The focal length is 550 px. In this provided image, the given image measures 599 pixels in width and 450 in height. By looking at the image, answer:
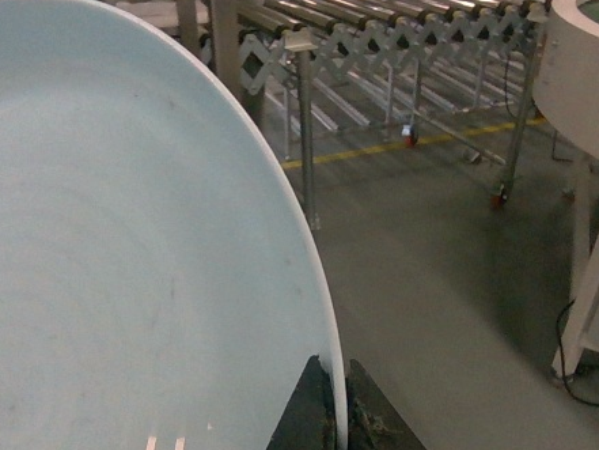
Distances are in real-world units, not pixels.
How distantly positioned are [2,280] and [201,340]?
0.209 feet

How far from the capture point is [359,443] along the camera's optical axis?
3.02 inches

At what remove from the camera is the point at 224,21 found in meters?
0.870

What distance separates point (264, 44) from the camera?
1.566m

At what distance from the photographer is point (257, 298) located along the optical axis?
0.105 metres

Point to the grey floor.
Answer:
(450, 268)

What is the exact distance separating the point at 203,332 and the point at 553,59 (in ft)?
4.927

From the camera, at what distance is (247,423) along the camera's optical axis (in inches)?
4.06

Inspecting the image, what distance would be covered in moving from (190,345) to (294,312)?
0.029m

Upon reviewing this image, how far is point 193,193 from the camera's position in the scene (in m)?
0.117

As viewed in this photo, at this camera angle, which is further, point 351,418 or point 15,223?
point 15,223

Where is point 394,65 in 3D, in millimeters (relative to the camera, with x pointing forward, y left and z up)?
(1778, -303, 508)

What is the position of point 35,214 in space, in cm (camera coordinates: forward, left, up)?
(13.5, 6.7, 0.3)

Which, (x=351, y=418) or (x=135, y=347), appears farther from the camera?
(x=135, y=347)

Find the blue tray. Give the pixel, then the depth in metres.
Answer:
(71, 297), 0.129 metres

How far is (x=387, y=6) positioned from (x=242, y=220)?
1.923m

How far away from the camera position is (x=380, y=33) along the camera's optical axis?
1.704 m

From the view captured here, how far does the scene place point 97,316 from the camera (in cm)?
12.6

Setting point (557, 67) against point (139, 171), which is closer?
point (139, 171)
